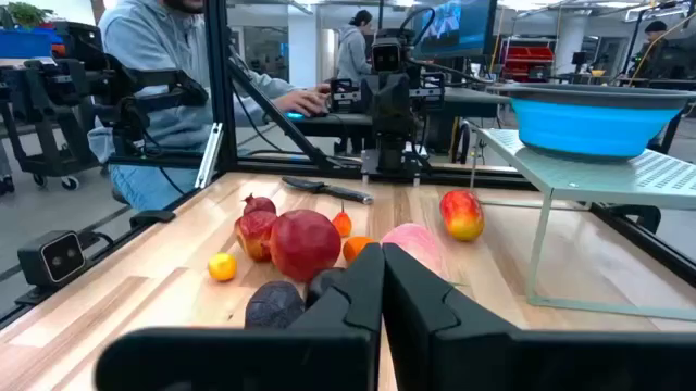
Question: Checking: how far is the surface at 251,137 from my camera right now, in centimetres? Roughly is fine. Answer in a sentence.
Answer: From the lens, the surface at 251,137 is about 85 centimetres away.

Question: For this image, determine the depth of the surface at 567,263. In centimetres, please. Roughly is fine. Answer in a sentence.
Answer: The range from the camera to the surface at 567,263 is 46 centimetres.

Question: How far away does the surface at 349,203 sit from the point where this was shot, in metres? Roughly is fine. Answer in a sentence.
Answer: The surface at 349,203 appears at a camera distance of 0.63 metres.

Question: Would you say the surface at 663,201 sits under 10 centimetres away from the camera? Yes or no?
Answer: No

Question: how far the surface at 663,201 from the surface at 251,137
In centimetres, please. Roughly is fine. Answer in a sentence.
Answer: The estimated distance from the surface at 251,137 to the surface at 663,201 is 76 centimetres.

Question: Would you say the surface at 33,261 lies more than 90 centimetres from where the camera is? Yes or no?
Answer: No

